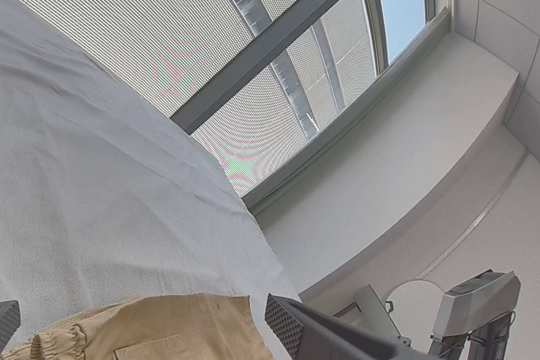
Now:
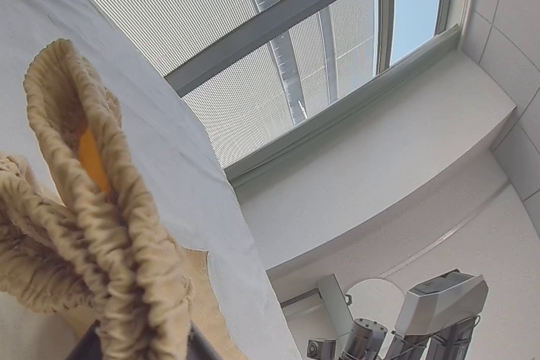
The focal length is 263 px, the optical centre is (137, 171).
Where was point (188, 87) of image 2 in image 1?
[196, 123]
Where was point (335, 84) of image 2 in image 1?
[339, 89]
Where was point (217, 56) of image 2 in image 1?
[219, 90]
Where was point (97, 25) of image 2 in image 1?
[100, 82]
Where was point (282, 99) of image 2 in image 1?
[290, 114]
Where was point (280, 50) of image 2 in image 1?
[280, 66]
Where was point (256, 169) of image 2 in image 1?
[276, 191]
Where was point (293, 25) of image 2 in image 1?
[289, 44]
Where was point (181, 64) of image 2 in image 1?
[186, 101]
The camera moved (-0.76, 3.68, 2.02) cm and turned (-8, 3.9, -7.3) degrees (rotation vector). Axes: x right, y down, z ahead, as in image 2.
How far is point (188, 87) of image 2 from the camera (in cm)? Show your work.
Same point in image 1: (196, 123)
Lens distortion: small
With the camera's turn undone = (196, 123) rotated by (8, -3.9, 7.3) degrees = (187, 92)
Parallax in y = 92 - 87 = 5 px, too small to triangulate
Estimated depth: about 145.5 cm
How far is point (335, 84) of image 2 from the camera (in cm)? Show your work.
Same point in image 1: (339, 89)
Lens distortion: too large to triangulate
Estimated depth: about 162.9 cm
